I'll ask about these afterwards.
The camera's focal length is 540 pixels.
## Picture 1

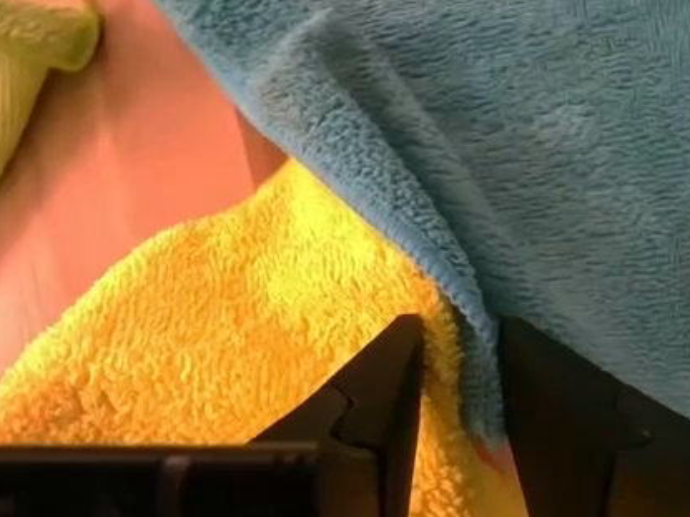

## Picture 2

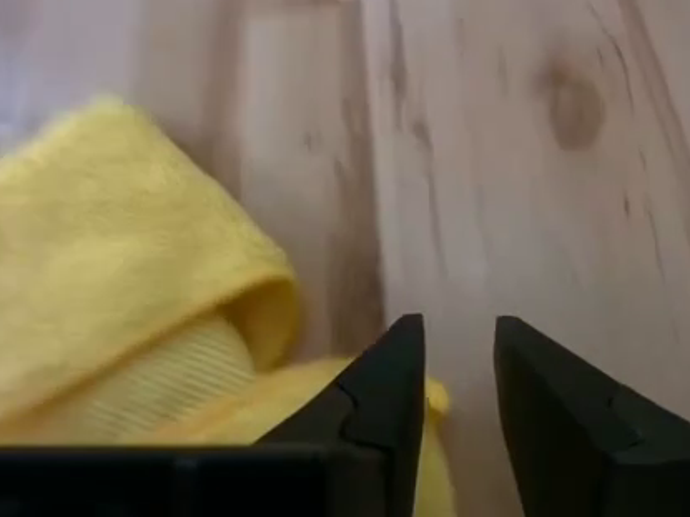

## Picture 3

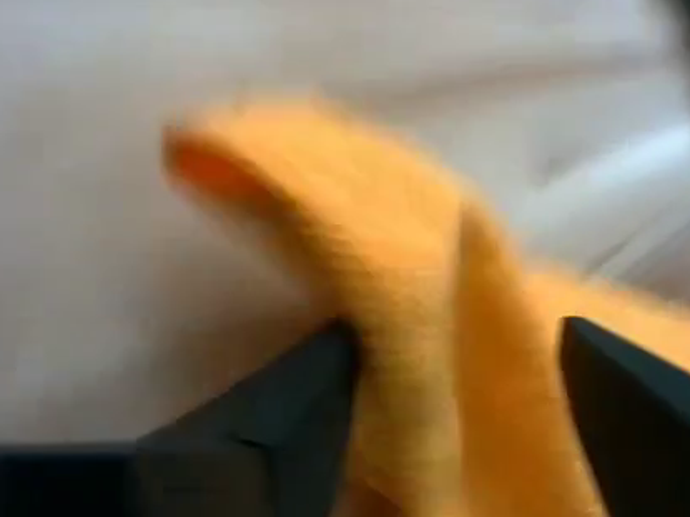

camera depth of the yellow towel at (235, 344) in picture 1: 13 centimetres
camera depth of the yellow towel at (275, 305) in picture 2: 15 centimetres
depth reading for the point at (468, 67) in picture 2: 17 centimetres
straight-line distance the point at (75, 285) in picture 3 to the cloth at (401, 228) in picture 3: 7 centimetres
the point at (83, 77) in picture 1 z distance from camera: 19 centimetres
